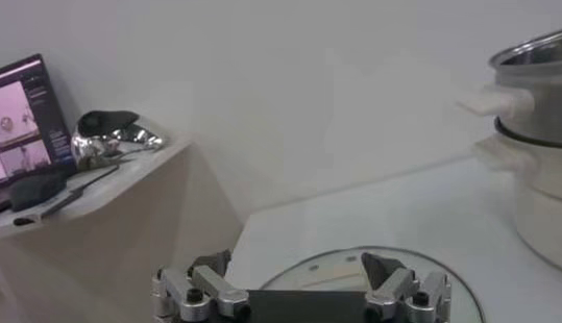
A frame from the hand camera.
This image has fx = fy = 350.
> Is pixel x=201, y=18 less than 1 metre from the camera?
yes
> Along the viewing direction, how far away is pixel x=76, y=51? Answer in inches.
29.1 inches
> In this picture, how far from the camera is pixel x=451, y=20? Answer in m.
0.619 metres
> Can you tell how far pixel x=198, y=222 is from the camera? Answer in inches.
31.6 inches
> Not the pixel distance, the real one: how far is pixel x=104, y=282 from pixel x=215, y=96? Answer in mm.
587 millimetres
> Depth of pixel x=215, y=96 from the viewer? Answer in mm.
718 millimetres
